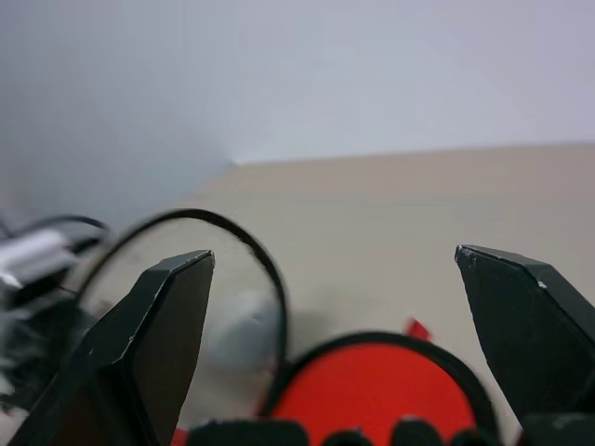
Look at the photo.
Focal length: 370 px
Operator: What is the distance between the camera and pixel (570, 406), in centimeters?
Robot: 6.2 centimeters.
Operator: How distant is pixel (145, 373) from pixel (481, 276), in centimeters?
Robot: 7.7 centimeters.
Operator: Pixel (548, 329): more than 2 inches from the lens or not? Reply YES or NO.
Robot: YES.
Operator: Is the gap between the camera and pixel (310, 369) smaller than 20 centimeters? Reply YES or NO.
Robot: NO.
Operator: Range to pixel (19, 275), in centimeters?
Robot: 21.8 centimeters.
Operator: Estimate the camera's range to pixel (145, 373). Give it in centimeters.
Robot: 6.1 centimeters.
